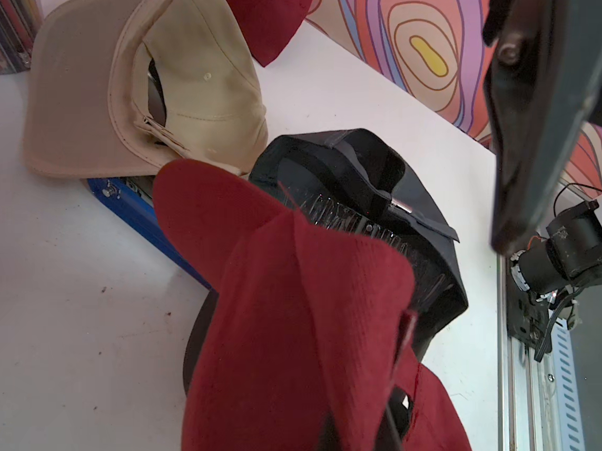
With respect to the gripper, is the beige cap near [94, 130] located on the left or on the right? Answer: Left.
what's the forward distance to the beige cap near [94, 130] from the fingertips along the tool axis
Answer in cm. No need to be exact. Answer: Approximately 24 cm.
